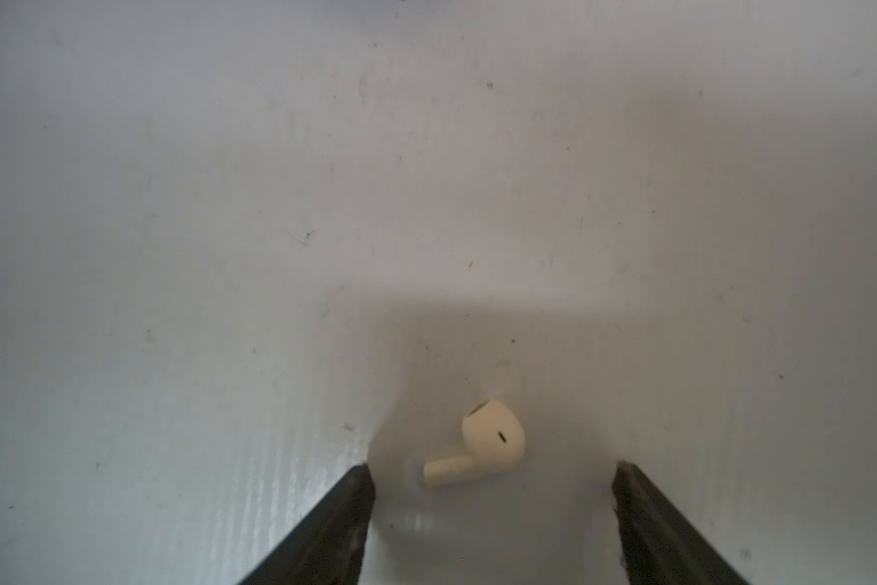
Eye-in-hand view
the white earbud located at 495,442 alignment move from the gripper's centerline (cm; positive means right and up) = (0.2, 0.7)
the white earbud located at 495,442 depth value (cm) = 9.9
